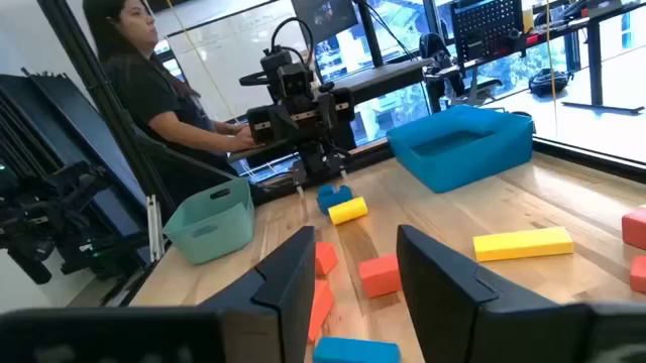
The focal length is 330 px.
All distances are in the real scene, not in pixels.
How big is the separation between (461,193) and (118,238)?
0.795 metres

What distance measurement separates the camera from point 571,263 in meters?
0.315

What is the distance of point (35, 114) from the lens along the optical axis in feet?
7.607

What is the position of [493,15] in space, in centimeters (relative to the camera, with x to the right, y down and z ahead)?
(114.1, -116.0, 225.8)

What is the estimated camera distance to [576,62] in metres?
3.434

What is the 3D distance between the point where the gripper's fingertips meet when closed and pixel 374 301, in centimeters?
27.3

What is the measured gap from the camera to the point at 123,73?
32.85 inches

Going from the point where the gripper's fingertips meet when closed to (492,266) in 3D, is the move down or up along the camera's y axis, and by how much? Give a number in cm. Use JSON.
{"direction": "down", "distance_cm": 7.2}

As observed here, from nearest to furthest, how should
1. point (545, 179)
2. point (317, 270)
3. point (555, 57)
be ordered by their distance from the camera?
1. point (317, 270)
2. point (545, 179)
3. point (555, 57)

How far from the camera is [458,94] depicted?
120.53 inches

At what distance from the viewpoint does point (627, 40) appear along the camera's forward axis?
302.7cm

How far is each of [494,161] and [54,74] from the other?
345.5 cm

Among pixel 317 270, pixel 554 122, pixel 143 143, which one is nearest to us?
pixel 317 270

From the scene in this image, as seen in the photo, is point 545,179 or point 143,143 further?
point 143,143

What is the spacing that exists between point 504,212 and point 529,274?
122 millimetres

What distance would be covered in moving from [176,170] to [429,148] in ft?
1.957

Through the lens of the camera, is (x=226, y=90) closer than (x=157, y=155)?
No

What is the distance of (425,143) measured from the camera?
0.755 meters

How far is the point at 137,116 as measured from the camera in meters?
0.844

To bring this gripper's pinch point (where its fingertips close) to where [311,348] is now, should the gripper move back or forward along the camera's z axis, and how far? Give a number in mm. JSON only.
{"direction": "forward", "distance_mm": 216}

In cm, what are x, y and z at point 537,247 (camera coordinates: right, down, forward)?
(21.4, 6.7, 33.3)

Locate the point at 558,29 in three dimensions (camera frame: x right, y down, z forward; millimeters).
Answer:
(1703, -1131, 2402)

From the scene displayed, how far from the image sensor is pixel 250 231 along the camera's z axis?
1.973 feet

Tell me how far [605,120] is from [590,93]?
59.4 centimetres

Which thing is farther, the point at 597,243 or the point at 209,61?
the point at 209,61

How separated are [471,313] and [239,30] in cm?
337.1

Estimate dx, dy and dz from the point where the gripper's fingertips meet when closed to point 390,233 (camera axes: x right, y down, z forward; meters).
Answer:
(0.077, 0.055, 0.360)
